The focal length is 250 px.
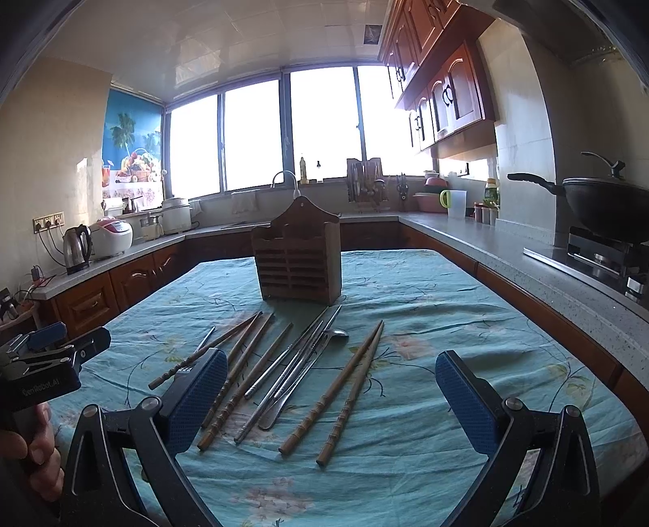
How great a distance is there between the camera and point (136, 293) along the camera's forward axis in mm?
1038

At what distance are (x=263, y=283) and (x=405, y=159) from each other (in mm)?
1979

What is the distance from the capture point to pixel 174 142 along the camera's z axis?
6.408 ft

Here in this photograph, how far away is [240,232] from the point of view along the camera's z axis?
58.37 inches

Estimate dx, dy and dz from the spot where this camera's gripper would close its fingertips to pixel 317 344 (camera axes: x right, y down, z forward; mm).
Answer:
(-17, 47, 177)

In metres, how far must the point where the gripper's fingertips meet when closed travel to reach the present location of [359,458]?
0.099

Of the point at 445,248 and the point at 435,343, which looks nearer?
the point at 435,343

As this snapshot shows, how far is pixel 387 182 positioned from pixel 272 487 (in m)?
1.849

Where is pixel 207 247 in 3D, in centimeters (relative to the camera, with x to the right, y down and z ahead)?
(-81.9, -20.9, 152.0)

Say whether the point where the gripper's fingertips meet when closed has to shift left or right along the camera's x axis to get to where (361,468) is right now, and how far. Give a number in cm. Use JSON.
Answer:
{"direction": "right", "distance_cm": 2.1}

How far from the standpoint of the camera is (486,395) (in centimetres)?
6.6

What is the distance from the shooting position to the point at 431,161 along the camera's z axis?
1.912 meters

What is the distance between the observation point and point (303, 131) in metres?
1.932

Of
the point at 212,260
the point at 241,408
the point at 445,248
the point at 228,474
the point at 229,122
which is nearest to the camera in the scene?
the point at 228,474

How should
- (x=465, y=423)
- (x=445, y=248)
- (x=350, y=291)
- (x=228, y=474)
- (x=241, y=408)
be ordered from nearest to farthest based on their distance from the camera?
(x=465, y=423) → (x=228, y=474) → (x=241, y=408) → (x=350, y=291) → (x=445, y=248)

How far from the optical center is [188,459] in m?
0.136

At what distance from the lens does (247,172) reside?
206.7 centimetres

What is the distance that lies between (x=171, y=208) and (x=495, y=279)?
2.128 meters

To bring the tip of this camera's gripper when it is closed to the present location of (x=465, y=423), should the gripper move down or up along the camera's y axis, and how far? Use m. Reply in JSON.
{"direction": "down", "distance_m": 0.017}

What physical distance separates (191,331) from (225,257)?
51.15 inches

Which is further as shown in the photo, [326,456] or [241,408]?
[241,408]

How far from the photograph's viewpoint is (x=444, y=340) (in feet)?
0.931

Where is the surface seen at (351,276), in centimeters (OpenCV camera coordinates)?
(4.7, -0.4, 55.5)

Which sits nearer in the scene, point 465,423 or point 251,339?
point 465,423

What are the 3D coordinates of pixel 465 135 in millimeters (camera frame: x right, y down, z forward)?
(695, -729, 984)

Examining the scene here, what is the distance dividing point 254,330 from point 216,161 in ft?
7.440

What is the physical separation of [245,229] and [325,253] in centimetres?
122.9
